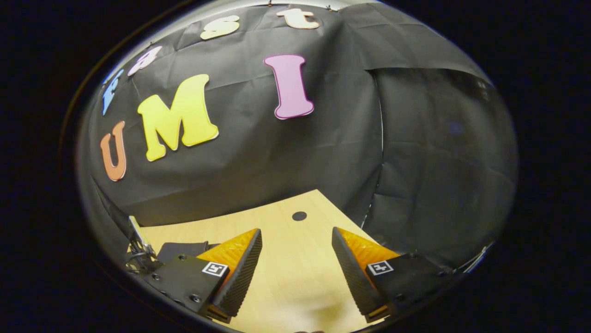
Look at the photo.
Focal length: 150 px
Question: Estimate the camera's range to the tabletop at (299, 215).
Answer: 528 millimetres.

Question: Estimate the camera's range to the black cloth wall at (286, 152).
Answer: 575 millimetres.

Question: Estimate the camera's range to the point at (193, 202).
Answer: 515 millimetres.

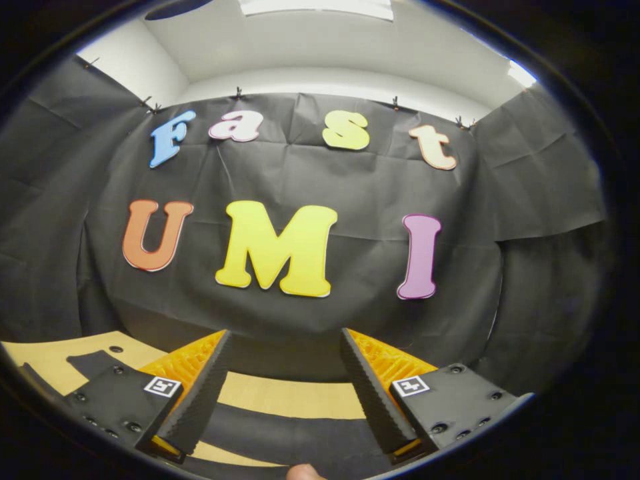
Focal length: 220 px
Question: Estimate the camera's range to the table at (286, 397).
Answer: 498 millimetres.

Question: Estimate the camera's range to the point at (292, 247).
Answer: 673 millimetres.

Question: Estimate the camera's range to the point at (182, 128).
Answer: 726 millimetres.

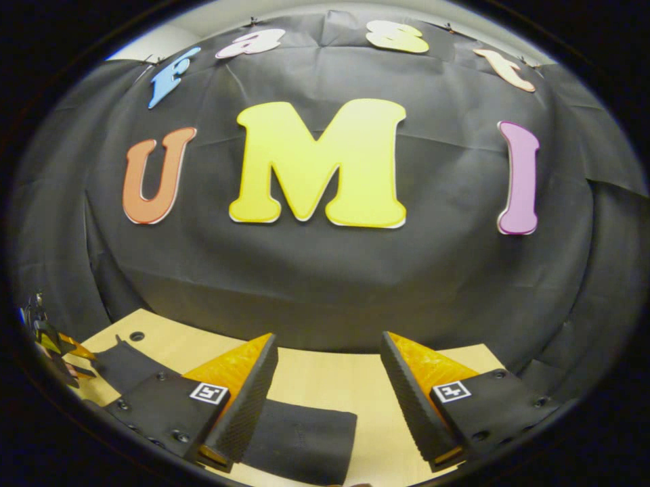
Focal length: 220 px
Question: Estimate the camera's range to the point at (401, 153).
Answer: 380 millimetres.

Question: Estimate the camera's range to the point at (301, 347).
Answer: 501 millimetres.

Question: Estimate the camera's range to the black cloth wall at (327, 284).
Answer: 440 millimetres.

